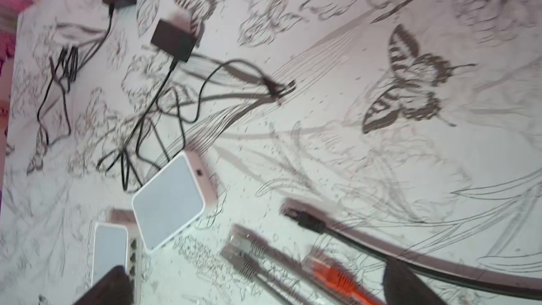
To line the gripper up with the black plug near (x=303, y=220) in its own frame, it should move 0.045 meters right and 0.099 meters down.
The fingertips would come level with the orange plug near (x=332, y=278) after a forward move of 0.092 meters.
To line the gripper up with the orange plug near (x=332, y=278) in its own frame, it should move 0.066 meters right and 0.128 meters down.
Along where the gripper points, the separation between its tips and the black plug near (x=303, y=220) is 0.125 meters.
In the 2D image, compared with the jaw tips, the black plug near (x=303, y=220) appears higher.
